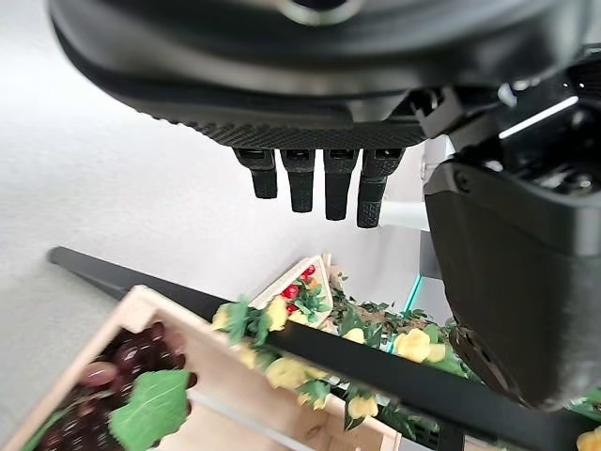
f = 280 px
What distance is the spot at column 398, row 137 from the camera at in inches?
About 3.3 inches

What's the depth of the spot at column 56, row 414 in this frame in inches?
About 9.9 inches

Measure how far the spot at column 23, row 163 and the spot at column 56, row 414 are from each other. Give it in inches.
About 18.4 inches

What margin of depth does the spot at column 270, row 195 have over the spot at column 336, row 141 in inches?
About 3.2 inches

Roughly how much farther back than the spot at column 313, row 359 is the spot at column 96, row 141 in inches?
About 12.8 inches

